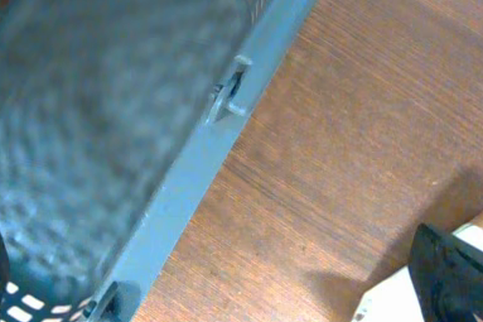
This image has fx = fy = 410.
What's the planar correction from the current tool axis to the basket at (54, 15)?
Left by 16.5 centimetres / down by 3.2 centimetres.

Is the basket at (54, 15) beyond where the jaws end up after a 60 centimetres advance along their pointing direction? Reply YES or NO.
NO.

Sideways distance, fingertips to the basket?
Left by 16.5 centimetres.

